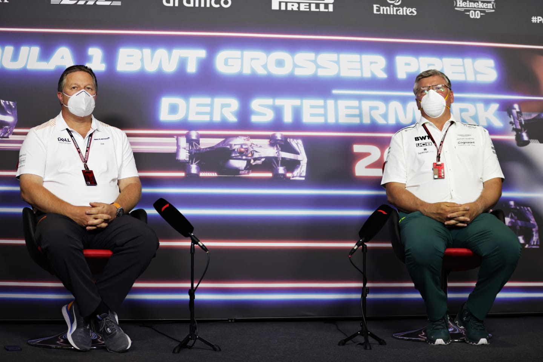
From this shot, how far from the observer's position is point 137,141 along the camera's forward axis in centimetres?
355

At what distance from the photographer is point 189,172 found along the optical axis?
3.56 meters

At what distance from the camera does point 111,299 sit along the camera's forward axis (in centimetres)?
266

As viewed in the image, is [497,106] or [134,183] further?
[497,106]

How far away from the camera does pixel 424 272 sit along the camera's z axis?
2705 mm

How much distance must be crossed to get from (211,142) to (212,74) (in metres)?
0.50

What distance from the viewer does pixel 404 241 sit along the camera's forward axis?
2789 mm

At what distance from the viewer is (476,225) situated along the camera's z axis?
2822 millimetres

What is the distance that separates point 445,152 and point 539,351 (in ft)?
3.95

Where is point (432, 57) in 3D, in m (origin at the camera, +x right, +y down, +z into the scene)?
(1.23, -0.94, 3.80)

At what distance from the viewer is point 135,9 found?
3639mm

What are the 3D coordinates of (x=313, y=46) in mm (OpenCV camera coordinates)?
(311, -1004, 3725)

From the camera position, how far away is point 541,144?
3.82m

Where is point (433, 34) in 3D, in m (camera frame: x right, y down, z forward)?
(1.25, -1.13, 3.82)

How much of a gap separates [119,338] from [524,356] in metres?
2.06

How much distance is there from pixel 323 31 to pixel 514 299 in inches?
96.4

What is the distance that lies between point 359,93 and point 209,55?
1149 mm

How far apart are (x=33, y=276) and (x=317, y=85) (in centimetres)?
243

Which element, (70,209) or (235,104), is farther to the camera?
(235,104)

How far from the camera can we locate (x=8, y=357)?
8.06ft

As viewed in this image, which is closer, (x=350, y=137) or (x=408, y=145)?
(x=408, y=145)
